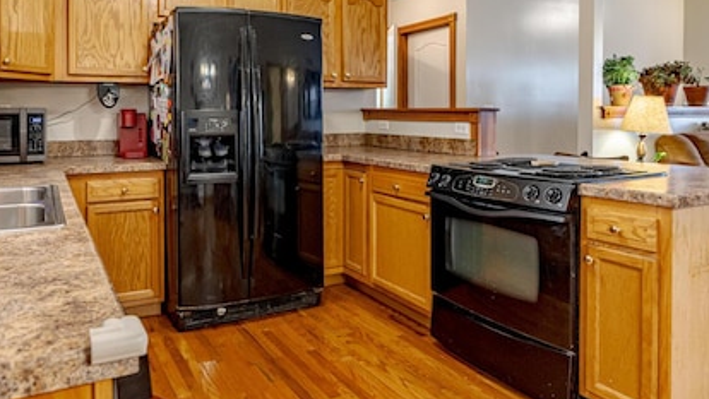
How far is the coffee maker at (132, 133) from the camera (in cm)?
325.6
